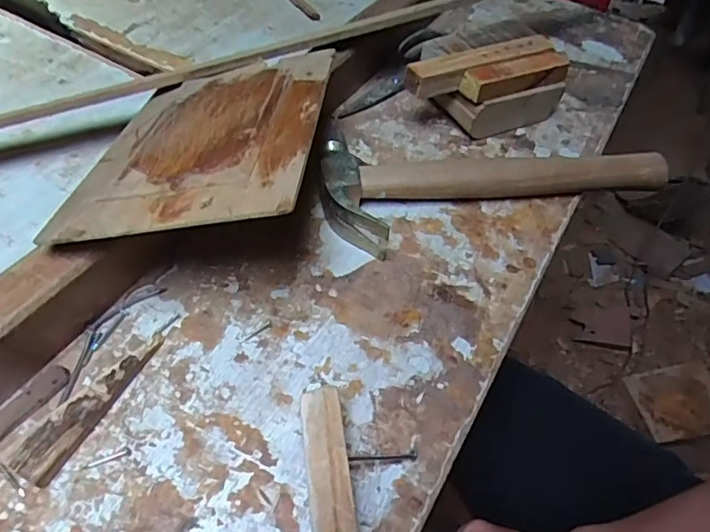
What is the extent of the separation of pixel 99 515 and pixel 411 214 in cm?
28.4

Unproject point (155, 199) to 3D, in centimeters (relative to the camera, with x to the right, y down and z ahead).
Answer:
(-11.3, -3.8, 30.7)

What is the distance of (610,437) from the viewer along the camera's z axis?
1.897 ft

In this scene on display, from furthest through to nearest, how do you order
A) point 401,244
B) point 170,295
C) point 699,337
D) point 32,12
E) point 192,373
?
point 699,337
point 32,12
point 401,244
point 170,295
point 192,373

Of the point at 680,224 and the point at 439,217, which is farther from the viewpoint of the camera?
the point at 680,224

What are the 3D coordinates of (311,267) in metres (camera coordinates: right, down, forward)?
(-0.031, 0.001, 0.385)

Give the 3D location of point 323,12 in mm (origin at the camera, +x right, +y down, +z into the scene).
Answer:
(-36, -297, 633)

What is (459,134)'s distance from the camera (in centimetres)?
49.2

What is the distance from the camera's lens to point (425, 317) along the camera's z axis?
1.189ft

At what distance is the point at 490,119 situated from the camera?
0.480 meters

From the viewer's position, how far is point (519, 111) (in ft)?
1.591

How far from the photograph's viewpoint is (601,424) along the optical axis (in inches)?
22.94

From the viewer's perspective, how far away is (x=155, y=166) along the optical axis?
325mm

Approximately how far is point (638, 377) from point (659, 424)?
10.6 centimetres

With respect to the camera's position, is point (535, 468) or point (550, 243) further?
point (535, 468)

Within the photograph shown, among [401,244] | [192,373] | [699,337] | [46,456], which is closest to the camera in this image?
[46,456]

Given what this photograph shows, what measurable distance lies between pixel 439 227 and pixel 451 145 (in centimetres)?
10.5

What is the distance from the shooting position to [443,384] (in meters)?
0.333

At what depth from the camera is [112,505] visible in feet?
0.910

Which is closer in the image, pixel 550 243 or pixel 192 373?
pixel 192 373

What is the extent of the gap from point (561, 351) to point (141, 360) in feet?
3.540

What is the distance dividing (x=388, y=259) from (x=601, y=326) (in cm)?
102.4

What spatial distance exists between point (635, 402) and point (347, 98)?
0.980 m
